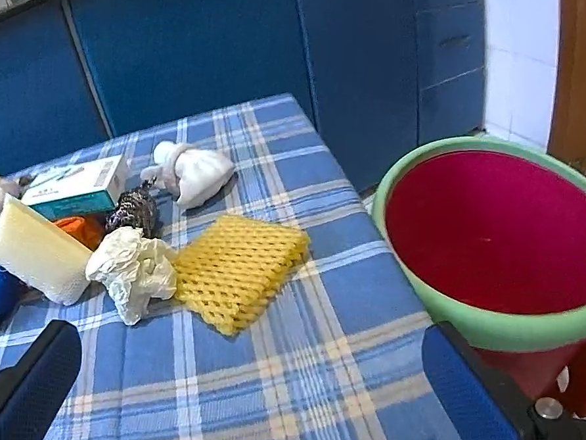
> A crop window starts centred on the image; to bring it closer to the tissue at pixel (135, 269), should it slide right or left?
left
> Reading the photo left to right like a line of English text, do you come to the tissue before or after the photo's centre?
before
